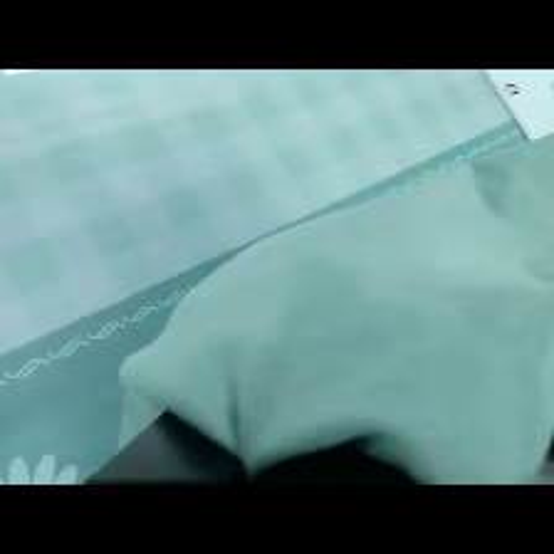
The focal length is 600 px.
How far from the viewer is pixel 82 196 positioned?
21.33 inches

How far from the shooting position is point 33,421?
0.450m

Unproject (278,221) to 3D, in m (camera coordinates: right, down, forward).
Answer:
(0.021, -0.069, 0.625)

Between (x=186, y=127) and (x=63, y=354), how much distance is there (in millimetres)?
276

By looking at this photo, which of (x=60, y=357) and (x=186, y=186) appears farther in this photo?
(x=186, y=186)

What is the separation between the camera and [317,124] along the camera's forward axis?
27.61 inches

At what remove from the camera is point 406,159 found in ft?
2.427

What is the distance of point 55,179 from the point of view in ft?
1.763

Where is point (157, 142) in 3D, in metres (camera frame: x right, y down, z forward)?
(-0.102, -0.146, 0.599)

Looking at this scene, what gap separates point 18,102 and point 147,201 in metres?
0.147

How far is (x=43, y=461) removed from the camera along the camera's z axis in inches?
17.40

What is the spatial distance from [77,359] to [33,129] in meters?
0.222

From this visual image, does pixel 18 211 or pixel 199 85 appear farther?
pixel 199 85

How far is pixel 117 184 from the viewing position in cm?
56.2

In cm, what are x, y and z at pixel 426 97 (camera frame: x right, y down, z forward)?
(22.6, -25.4, 79.7)

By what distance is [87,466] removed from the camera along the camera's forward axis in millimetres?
454

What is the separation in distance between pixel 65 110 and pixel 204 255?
0.632 ft

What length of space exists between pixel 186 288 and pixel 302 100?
11.72 inches

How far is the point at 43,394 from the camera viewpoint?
1.511 feet

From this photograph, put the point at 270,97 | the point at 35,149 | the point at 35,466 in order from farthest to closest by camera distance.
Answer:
the point at 270,97, the point at 35,149, the point at 35,466

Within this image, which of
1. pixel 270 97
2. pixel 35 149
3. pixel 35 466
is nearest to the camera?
pixel 35 466

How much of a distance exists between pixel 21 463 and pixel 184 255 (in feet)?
0.750

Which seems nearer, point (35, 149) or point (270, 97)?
point (35, 149)
